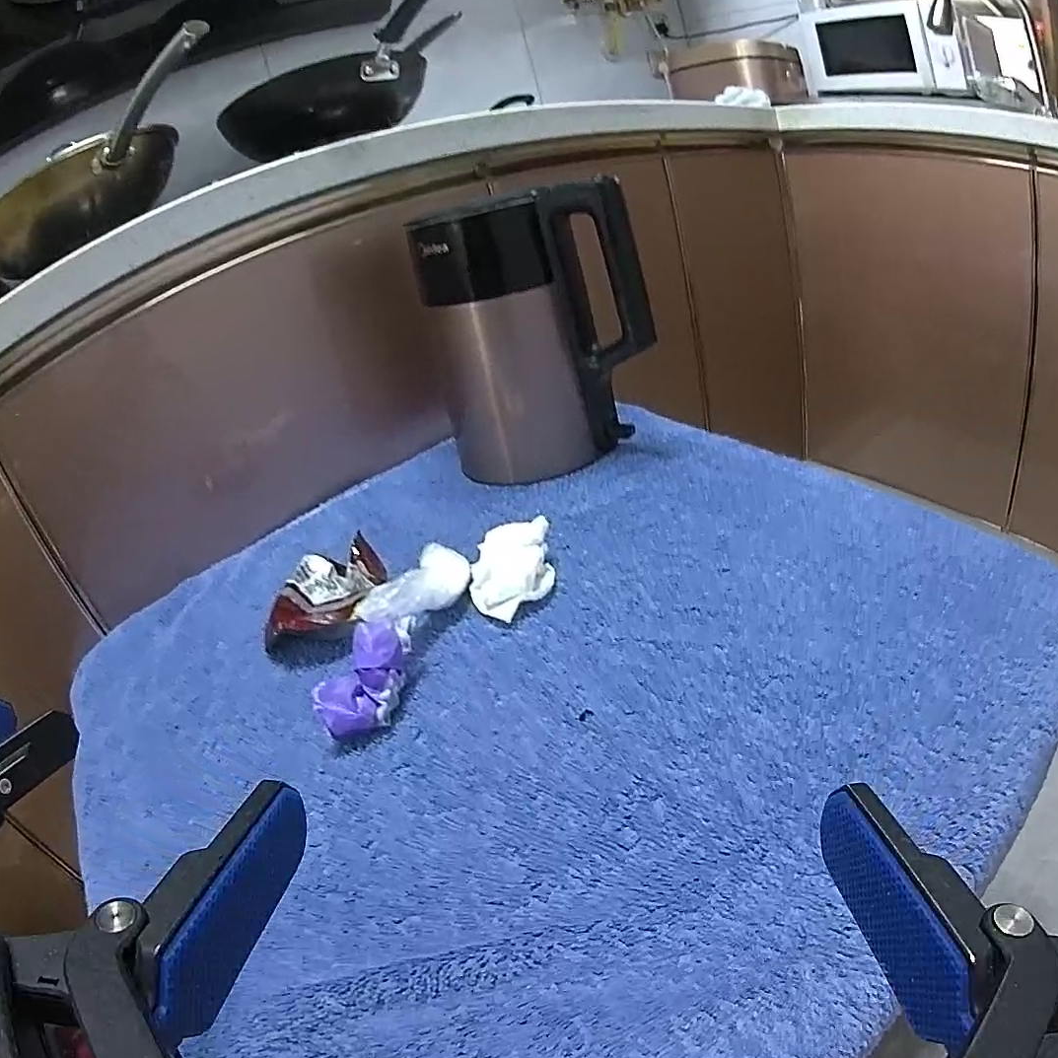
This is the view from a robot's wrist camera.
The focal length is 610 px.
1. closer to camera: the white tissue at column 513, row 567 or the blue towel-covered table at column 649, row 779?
blue towel-covered table
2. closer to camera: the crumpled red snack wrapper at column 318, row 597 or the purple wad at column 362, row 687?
purple wad
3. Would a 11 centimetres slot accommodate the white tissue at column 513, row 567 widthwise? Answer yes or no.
yes
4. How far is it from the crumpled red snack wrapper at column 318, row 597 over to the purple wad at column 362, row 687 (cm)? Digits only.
13.1
